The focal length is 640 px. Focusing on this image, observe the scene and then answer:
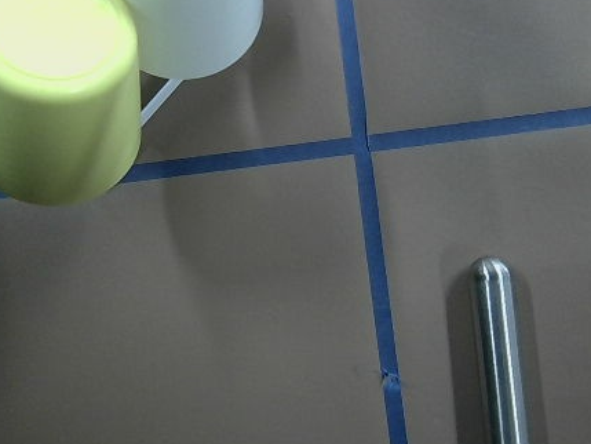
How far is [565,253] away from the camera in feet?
1.168

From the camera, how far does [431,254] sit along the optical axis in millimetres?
361

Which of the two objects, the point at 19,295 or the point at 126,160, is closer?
the point at 126,160

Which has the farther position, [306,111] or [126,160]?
[306,111]

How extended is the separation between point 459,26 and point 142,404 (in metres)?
0.280

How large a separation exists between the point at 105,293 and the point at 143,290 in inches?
0.88

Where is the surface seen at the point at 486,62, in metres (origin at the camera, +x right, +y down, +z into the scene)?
(0.108, -0.090, 0.355)

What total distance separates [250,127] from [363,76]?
0.070 metres

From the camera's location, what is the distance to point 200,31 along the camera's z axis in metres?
0.247

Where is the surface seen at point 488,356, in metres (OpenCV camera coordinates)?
(0.104, 0.072, 0.347)

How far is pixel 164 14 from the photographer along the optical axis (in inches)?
9.30

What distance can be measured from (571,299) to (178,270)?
222 millimetres

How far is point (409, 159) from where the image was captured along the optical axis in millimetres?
359

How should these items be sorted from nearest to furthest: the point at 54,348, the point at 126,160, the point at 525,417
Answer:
the point at 126,160 < the point at 525,417 < the point at 54,348

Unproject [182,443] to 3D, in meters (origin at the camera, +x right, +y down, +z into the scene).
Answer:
(-0.064, 0.126, 0.374)

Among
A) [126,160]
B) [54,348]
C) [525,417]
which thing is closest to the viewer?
[126,160]

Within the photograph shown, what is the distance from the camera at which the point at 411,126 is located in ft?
1.177

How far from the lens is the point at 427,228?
1.182 ft

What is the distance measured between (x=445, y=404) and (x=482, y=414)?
0.021m

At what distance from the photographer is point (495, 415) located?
1.138 ft

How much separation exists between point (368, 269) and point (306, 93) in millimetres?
106

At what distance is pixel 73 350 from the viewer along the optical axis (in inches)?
14.79

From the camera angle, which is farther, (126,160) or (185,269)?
(185,269)
